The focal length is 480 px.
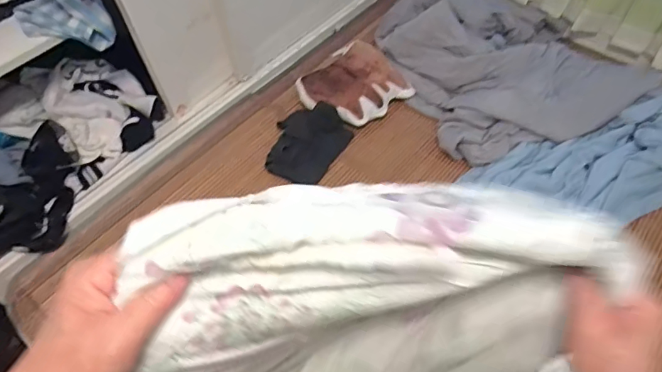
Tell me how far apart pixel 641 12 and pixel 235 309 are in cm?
135.4

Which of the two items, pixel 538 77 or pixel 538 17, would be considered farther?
pixel 538 17

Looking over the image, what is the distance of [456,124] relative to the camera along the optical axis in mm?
1152

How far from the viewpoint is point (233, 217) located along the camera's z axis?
28.4 cm

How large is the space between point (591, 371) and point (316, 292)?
0.695 feet

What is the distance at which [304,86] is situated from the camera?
1235 mm

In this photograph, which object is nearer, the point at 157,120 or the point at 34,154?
the point at 34,154

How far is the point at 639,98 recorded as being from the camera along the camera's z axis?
114.3 cm

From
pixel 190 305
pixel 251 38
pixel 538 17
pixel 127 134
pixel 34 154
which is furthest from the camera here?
pixel 538 17

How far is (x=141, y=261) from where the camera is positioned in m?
0.273

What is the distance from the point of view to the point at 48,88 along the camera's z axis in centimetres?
105.7

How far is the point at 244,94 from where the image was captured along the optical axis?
1258mm

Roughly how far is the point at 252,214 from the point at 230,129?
0.956 metres

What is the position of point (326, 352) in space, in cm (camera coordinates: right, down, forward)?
(-0.4, 15.3, 44.2)

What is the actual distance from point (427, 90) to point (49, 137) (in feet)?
2.920

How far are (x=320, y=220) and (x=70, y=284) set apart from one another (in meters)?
0.151

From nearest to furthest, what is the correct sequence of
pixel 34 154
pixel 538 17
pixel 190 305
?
1. pixel 190 305
2. pixel 34 154
3. pixel 538 17

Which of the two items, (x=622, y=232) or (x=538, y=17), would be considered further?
(x=538, y=17)

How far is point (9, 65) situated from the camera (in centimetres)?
88.5

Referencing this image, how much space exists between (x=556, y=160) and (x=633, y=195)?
0.560 feet

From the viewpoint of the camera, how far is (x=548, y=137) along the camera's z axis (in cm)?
114.3

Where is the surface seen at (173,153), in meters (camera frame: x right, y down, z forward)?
(-0.383, -0.080, 1.166)

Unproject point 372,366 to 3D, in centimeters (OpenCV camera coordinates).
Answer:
(3.8, 16.2, 43.4)
